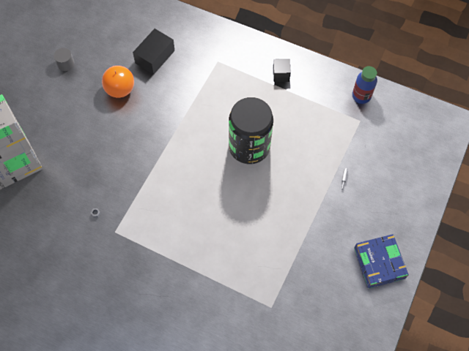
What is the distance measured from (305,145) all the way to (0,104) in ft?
1.985

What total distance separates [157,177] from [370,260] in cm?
45.4

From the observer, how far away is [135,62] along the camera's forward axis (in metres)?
1.514

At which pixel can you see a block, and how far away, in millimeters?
(154, 51), 1483 millimeters

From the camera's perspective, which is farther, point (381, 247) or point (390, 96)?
point (390, 96)

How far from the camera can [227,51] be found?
153.6 centimetres

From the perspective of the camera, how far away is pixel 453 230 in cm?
226.9

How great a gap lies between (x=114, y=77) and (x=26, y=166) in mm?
256

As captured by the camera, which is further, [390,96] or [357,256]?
[390,96]

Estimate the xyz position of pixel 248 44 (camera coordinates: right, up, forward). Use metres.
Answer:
(0.030, 0.294, 1.544)

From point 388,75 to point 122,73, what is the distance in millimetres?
1347

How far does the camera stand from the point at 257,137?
51.76 inches

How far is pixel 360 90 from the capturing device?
4.725ft

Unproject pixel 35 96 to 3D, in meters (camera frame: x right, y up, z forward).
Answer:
(-0.427, 0.171, 1.483)

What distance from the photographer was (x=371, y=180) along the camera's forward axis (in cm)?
140.7

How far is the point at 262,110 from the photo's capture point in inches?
51.95

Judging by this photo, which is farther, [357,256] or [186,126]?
[186,126]

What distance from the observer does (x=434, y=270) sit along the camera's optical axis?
2.213 meters
